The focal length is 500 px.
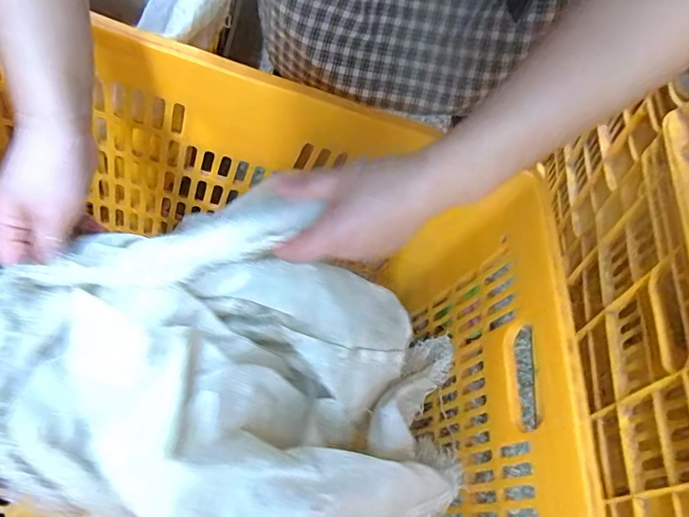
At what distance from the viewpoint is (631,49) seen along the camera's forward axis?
0.286 metres

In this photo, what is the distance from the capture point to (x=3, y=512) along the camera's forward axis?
544 mm

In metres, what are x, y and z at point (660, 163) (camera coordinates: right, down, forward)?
(0.344, -0.102, 0.587)

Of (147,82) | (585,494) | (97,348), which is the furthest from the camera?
(147,82)

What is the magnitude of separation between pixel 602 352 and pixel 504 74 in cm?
36.0

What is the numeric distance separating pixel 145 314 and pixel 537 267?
15.51 inches

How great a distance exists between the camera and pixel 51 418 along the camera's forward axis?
0.313m

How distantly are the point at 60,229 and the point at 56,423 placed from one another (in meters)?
0.133

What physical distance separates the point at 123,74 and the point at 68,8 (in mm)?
149

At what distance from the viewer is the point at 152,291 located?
1.149ft

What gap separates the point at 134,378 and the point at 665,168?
22.76 inches

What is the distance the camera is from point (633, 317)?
2.048 feet

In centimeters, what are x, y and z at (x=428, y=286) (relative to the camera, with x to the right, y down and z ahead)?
(12.0, 4.5, 75.2)

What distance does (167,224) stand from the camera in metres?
0.698

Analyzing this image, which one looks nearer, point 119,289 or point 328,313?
point 119,289

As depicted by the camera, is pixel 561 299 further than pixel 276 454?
Yes

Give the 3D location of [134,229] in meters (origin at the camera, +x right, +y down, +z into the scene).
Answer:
(-0.312, -0.041, 0.710)

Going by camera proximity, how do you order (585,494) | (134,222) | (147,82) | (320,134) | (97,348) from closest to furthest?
1. (97,348)
2. (585,494)
3. (147,82)
4. (320,134)
5. (134,222)

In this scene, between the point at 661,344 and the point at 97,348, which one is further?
the point at 661,344

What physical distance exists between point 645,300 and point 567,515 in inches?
11.00

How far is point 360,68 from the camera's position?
21.69 inches

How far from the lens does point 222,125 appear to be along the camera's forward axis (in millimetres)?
535

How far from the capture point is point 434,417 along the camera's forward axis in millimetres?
635
